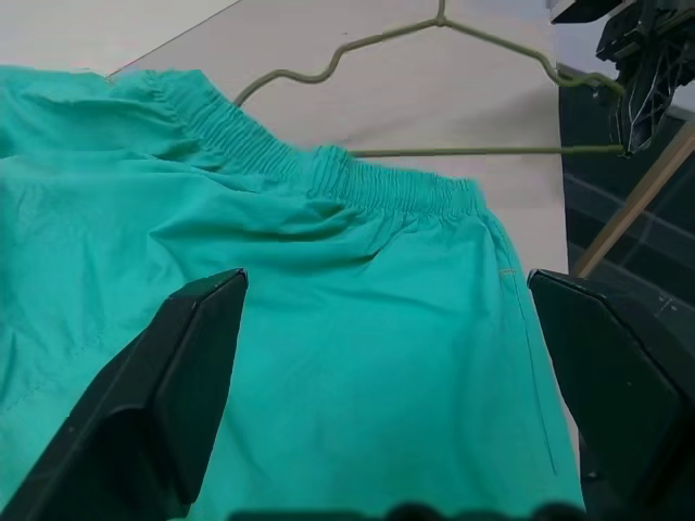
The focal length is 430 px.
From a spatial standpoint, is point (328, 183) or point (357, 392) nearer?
point (357, 392)

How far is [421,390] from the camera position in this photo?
0.612 feet

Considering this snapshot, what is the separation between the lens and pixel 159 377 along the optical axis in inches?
2.43

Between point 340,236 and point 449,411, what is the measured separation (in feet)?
0.343

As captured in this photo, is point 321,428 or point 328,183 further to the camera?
point 328,183

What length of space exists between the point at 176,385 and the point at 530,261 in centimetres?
24.0

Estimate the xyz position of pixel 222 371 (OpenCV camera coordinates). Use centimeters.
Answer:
(-2.5, 2.2, 8.5)

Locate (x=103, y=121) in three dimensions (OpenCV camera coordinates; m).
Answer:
(-0.146, -0.084, 0.252)

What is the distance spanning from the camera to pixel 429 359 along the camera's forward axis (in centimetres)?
19.6

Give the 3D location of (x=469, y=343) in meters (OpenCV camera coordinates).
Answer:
(0.058, 0.039, 0.203)

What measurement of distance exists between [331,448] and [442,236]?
130mm

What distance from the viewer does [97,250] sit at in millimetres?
207

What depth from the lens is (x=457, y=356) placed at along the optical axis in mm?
198

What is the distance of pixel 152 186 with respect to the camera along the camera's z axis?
22.4 centimetres

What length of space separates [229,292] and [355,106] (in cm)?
30.4

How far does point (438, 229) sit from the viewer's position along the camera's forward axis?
0.244 metres

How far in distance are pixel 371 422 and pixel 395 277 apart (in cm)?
7.7

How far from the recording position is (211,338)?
0.078m

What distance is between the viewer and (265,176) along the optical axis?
24.4cm

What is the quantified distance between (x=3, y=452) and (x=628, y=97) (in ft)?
1.181
